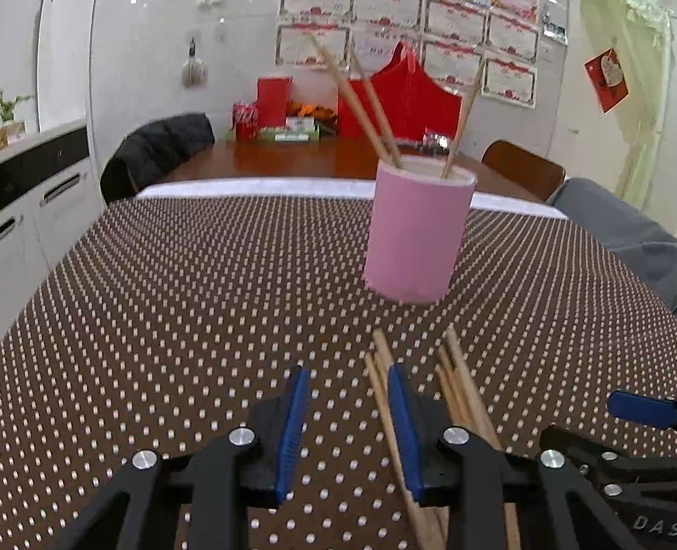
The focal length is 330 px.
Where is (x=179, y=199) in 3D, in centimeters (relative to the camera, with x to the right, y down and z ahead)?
(-22.2, -10.8, 40.9)

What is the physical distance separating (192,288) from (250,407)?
126 millimetres

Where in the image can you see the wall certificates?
(385, 2)

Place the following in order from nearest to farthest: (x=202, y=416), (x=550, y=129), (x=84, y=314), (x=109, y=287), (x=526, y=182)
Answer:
(x=202, y=416), (x=84, y=314), (x=109, y=287), (x=526, y=182), (x=550, y=129)

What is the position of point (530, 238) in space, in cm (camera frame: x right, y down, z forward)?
(26.6, -5.4, 39.4)

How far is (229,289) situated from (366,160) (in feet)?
1.667

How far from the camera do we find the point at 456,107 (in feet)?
2.926

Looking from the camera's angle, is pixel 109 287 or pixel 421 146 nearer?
pixel 109 287

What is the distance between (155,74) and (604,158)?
6.628ft

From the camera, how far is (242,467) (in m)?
0.065

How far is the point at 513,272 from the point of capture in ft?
1.012

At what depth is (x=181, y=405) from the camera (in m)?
0.158

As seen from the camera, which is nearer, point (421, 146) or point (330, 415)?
point (330, 415)

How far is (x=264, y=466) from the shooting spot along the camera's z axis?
0.216 ft

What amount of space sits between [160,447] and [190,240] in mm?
230

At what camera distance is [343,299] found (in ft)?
0.823

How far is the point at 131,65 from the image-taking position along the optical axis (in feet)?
2.677

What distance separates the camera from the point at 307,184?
47.6cm
